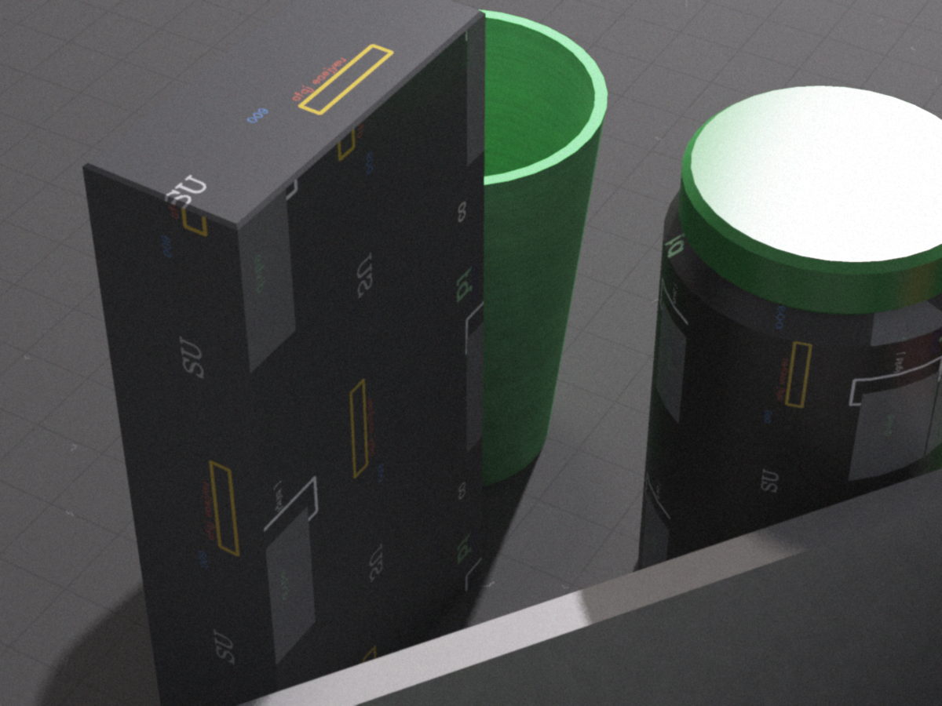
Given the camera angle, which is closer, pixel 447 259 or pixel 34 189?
pixel 447 259

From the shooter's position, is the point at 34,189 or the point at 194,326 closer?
the point at 194,326

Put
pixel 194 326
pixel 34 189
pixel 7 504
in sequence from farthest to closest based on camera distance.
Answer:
pixel 34 189
pixel 7 504
pixel 194 326

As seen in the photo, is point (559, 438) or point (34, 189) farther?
point (34, 189)

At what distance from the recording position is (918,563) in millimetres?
506

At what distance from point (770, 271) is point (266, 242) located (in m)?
0.12

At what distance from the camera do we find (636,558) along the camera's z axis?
58.4cm

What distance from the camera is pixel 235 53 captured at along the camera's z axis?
17.68 inches

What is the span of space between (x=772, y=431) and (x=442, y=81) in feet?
0.37

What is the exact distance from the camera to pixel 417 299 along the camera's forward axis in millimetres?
484

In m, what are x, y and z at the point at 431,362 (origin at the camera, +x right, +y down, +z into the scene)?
(-0.009, 0.002, 0.503)

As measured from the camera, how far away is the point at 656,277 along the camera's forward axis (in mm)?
673

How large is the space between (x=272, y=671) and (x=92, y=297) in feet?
0.68

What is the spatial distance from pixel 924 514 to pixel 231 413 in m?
0.16

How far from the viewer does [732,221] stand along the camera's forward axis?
1.548 feet

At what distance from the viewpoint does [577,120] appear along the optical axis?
56.7cm

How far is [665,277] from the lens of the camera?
50.0 centimetres

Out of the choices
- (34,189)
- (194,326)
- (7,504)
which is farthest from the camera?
(34,189)

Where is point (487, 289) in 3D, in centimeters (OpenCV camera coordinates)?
(0.4, -1.6, 54.7)

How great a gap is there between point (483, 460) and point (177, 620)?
0.12 m

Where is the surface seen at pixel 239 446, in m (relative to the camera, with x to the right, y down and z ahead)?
(-0.048, 0.019, 0.447)

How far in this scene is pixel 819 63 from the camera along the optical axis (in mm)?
762

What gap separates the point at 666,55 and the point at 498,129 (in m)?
0.19
